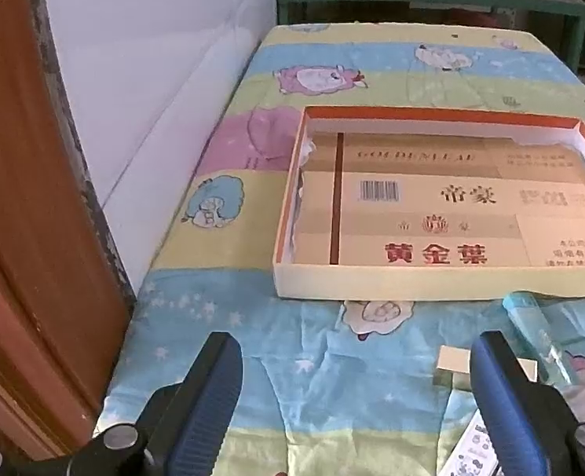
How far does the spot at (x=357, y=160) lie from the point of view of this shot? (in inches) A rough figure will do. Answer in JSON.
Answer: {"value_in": 17}
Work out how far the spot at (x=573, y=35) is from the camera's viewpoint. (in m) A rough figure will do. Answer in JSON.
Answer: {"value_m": 1.03}
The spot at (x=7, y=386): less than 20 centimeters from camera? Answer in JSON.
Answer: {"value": false}
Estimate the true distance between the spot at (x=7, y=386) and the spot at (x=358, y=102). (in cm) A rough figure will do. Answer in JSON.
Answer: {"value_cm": 47}
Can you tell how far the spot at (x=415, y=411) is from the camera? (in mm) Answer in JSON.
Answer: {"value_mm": 254}
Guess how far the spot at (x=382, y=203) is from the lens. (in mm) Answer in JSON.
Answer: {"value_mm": 387}
